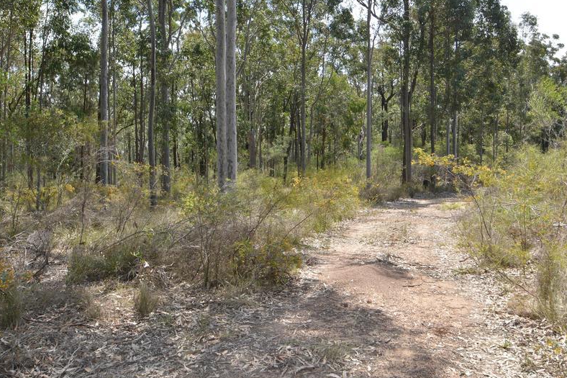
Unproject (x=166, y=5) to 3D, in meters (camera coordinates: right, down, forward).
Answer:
(-4.89, -7.69, 18.03)

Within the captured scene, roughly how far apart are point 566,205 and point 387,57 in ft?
63.4

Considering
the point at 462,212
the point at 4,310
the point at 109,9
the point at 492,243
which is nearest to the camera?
the point at 4,310

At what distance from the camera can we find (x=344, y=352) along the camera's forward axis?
378cm

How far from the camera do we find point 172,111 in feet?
48.0

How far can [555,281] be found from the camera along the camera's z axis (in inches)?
182

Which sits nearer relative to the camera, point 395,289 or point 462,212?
point 395,289

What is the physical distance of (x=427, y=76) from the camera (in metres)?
23.3

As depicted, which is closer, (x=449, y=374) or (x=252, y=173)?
(x=449, y=374)

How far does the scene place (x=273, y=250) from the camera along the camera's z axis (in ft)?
19.0

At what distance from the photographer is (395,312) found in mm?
4846

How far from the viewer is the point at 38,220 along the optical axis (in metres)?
7.74

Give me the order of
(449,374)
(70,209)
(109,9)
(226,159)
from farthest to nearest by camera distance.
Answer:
(109,9) → (226,159) → (70,209) → (449,374)

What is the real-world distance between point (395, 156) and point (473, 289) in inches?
868

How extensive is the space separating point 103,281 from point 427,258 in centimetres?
496

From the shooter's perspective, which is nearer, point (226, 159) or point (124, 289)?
point (124, 289)

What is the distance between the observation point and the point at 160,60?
14674mm

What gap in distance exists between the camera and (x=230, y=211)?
18.7 feet

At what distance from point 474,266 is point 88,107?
24.4m

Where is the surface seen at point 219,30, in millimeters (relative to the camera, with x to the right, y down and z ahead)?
(-1377, -3442, 9341)

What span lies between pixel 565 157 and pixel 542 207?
3.99 meters

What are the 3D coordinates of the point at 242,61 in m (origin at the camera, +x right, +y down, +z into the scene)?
(-2.05, -6.47, 21.86)

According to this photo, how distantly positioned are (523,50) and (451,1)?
650 inches
